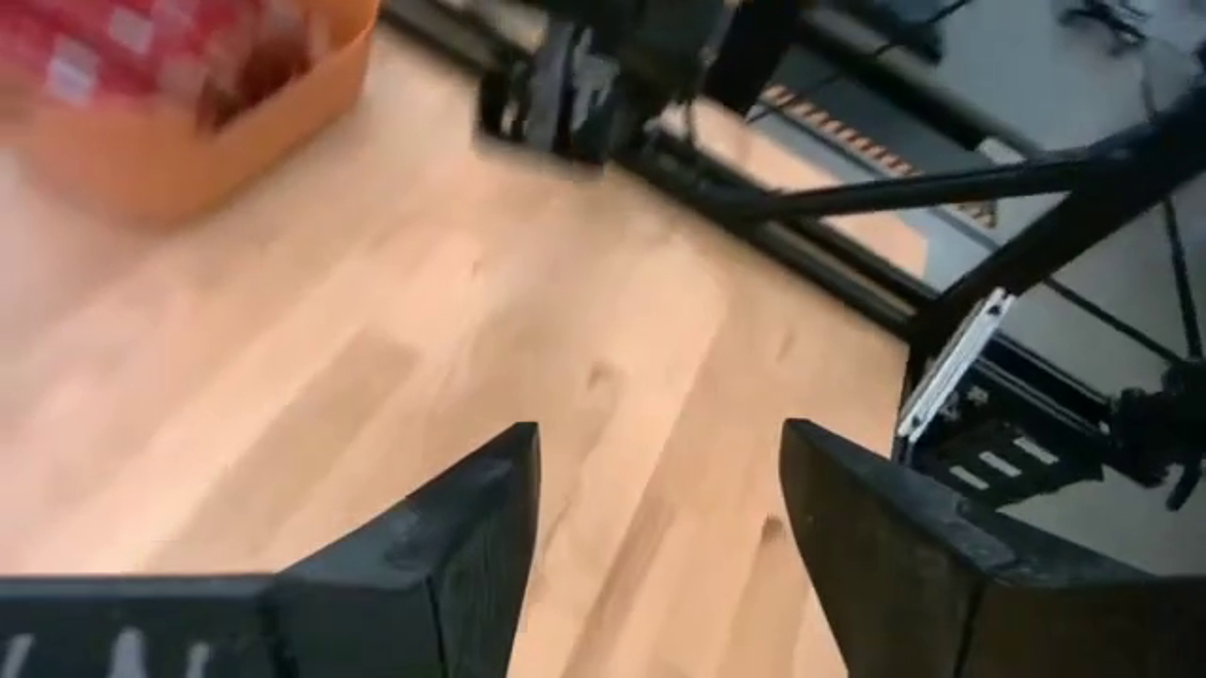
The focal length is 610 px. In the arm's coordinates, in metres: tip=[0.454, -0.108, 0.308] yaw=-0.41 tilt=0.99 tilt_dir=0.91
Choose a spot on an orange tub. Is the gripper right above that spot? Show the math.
Orange tub: pixel (179, 113)
Going straight down, the gripper lands at: (444, 658)
Gap right in the image ≈ -0.200 m
Gap up in the image ≈ 0.254 m
Image right, in the arm's axes = (cos(yaw), sin(yaw)) = (cos(-0.41), sin(-0.41)) = (0.917, -0.399)
Image up, in the arm's axes = (-sin(yaw), cos(yaw)) = (0.399, 0.917)
Move = gap right · image right + gap up · image up = -0.200 · (0.917, -0.399) + 0.254 · (0.399, 0.917) = (-0.082, 0.313) m
Goal = tip + move = (0.454, -0.108) + (-0.082, 0.313) = (0.372, 0.205) m
Length of the move = √((-0.082)² + 0.313²) = 0.324 m
Lined up (within 0.02 m)? 0.324 ≥ 0.02, so no
